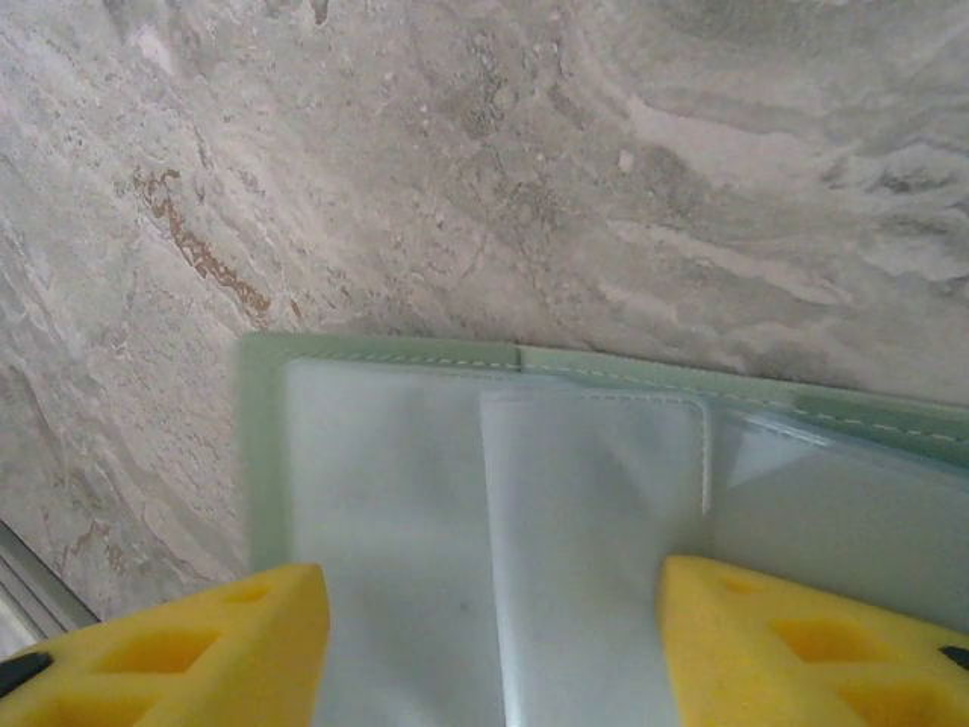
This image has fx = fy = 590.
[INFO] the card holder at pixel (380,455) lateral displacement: left 2.4 centimetres
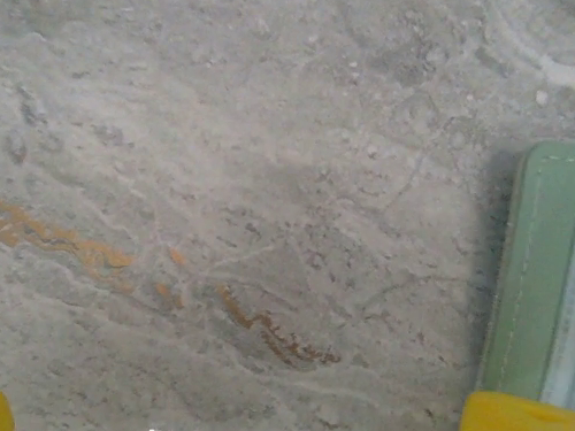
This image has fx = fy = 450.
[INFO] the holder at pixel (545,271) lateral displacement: right 6.3 centimetres
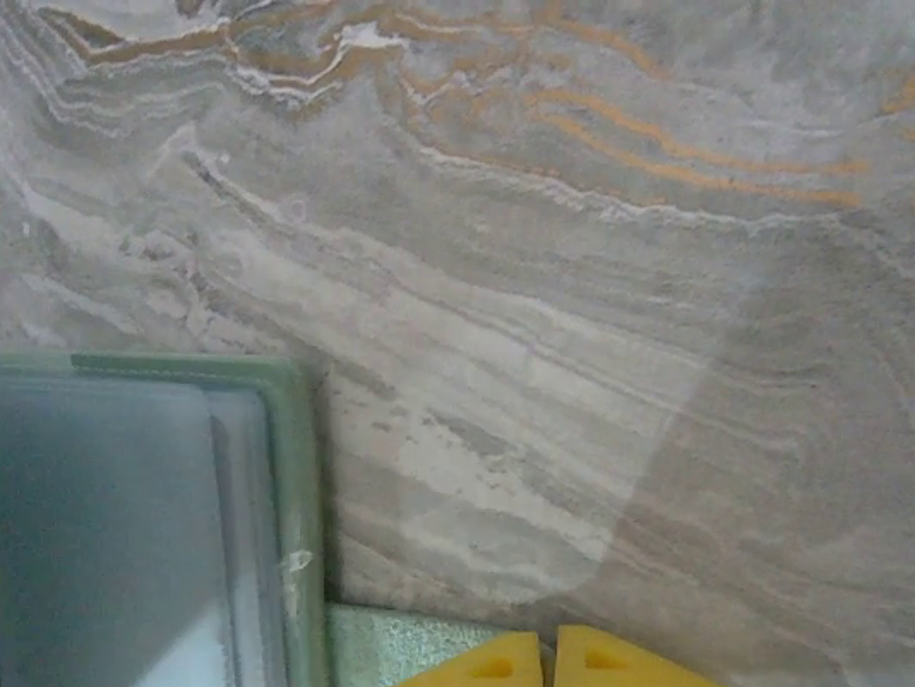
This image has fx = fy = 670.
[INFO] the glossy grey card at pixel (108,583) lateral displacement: left 7.7 centimetres
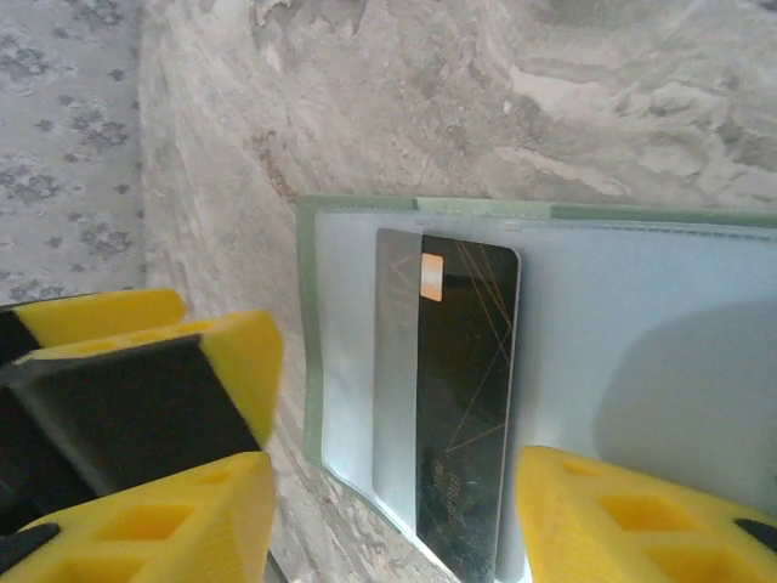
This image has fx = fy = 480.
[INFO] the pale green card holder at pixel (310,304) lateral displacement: left 3.3 centimetres
